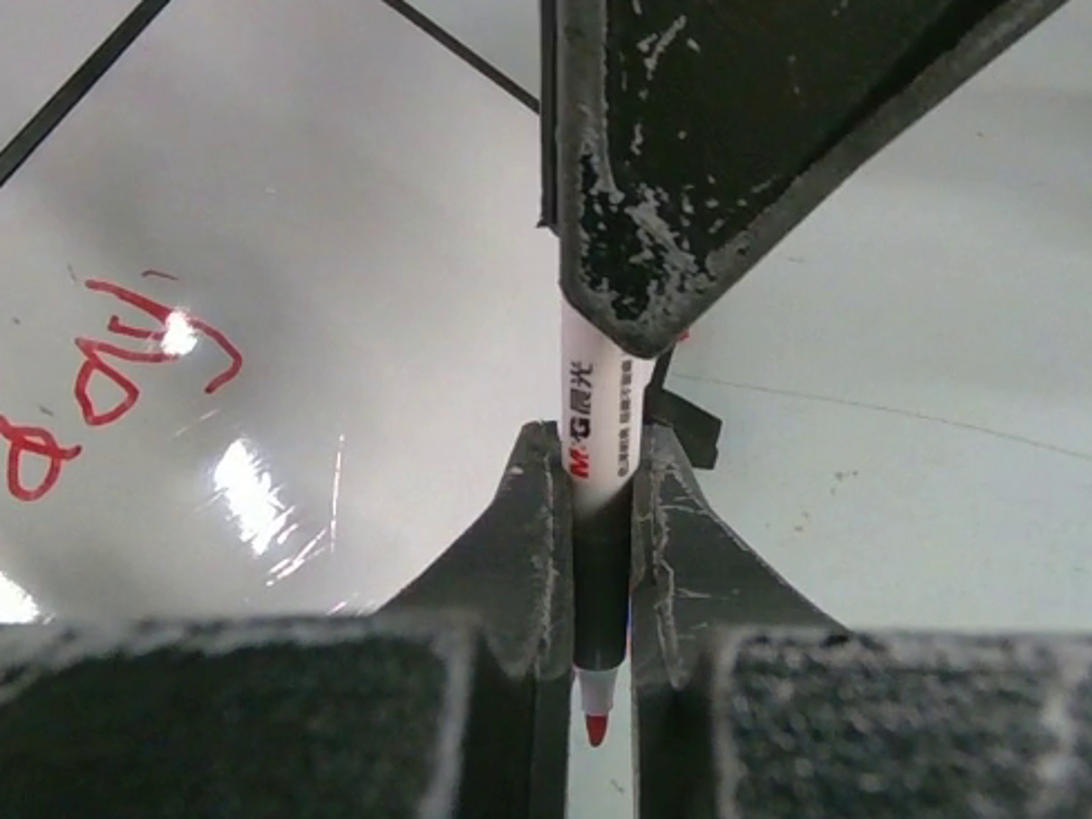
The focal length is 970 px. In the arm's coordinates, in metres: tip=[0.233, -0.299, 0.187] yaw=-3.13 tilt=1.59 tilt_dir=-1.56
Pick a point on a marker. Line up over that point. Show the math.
Marker: at (600, 428)
Spot straight below the gripper: (770, 786)
Offset right in the picture: about 0.008 m, after correcting for the viewing angle (in raw pixels, the point is left of the landing spot)
Offset up in the picture: about -0.022 m, after correcting for the viewing angle (in raw pixels, the point is above the landing spot)
Picture right, in the arm's axes = (cos(yaw), sin(yaw)) = (cos(-3.13), sin(-3.13)) = (-1.000, -0.012)
Picture up, in the arm's axes = (-sin(yaw), cos(yaw)) = (0.012, -1.000)
Move = offset right * picture right + offset up * picture up = 0.008 * (-1.000, -0.012) + (-0.022) * (0.012, -1.000) = (-0.008, 0.022) m
Goal = tip + move = (0.233, -0.299) + (-0.008, 0.022) = (0.225, -0.277) m
Distance to move = sqrt((-0.008)^2 + 0.022^2) = 0.023 m
Already lined up (within 0.02 m)? 0.023 >= 0.02, so no
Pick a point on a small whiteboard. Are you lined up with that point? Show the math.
Small whiteboard: at (166, 403)
Spot straight below the gripper: (770, 786)
Offset right in the picture: about -0.136 m
Offset up in the picture: about 0.069 m
Picture right, in the arm's axes = (cos(yaw), sin(yaw)) = (cos(-3.13), sin(-3.13)) = (-1.000, -0.012)
Picture up, in the arm's axes = (-sin(yaw), cos(yaw)) = (0.012, -1.000)
Move = offset right * picture right + offset up * picture up = -0.136 * (-1.000, -0.012) + 0.069 * (0.012, -1.000) = (0.137, -0.067) m
Goal = tip + move = (0.233, -0.299) + (0.137, -0.067) = (0.370, -0.366) m
Distance to move = sqrt(0.137^2 + (-0.067)^2) = 0.153 m
Lined up (within 0.02 m)? 0.153 >= 0.02, so no
